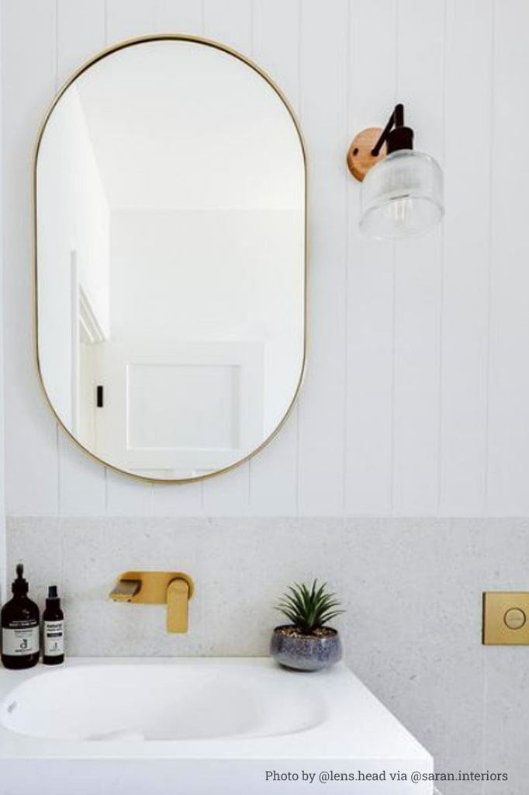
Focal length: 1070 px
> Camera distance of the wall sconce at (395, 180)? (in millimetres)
Around 1841 millimetres
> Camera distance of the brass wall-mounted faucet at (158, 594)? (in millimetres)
Around 2102 millimetres
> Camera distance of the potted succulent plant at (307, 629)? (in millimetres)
Around 2014 millimetres
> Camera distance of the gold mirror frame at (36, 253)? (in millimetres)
Around 2095 millimetres
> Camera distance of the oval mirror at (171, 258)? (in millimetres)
Around 2112 millimetres
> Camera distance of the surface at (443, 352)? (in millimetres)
Around 2138 millimetres
